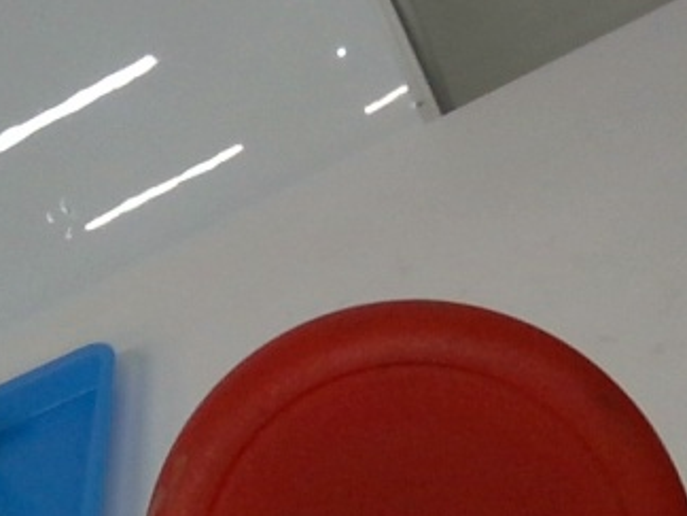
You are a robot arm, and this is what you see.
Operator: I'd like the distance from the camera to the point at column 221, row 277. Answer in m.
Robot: 0.753 meters
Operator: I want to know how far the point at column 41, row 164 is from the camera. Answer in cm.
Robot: 82.8 centimeters
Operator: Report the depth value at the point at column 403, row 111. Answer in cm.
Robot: 82.5 centimeters
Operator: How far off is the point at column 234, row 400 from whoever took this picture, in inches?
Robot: 2.6 inches
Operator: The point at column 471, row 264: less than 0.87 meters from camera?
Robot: Yes
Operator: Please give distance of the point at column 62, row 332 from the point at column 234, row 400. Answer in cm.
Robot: 77.6 centimeters
